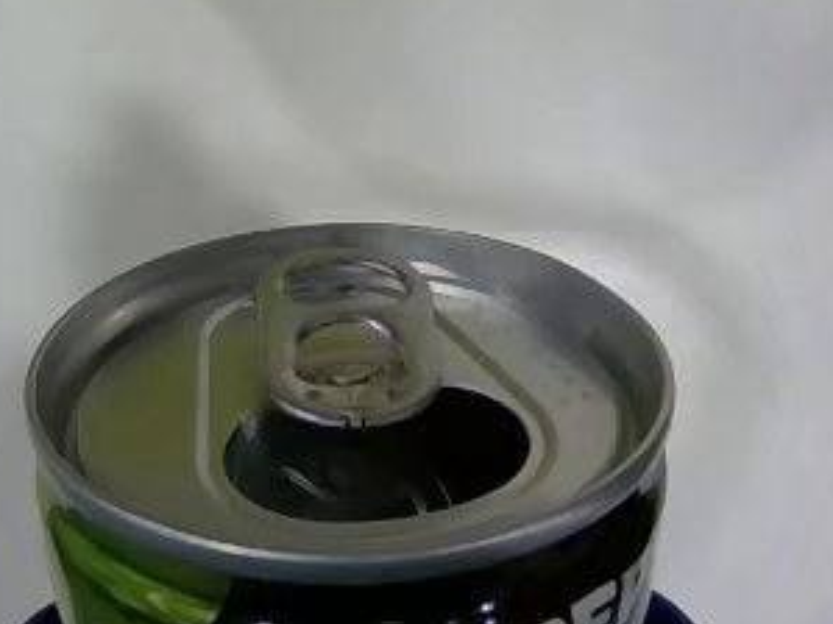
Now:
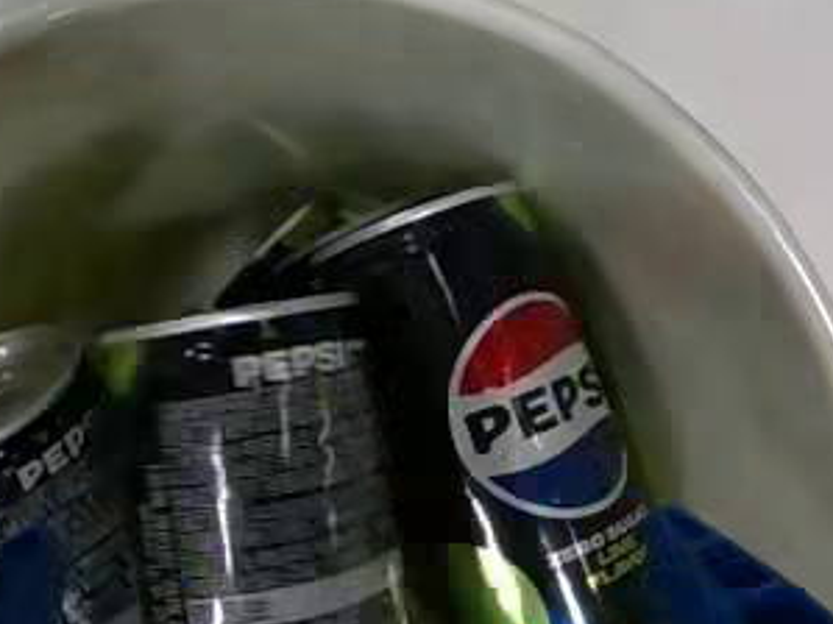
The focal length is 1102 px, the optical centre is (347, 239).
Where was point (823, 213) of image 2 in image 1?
out of view
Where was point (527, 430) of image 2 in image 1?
out of view
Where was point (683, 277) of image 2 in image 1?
out of view
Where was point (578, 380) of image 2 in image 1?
out of view
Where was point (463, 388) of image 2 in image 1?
out of view
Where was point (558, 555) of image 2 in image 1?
out of view
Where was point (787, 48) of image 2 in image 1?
out of view
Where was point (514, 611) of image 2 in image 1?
out of view
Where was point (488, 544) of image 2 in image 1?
out of view
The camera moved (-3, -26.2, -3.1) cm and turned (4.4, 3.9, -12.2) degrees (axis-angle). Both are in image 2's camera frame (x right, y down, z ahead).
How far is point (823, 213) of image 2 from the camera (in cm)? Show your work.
In image 1: out of view, so can't triangulate
Depth ≈ 41.2 cm
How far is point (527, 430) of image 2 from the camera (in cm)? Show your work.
In image 1: out of view, so can't triangulate
Depth ≈ 23.1 cm
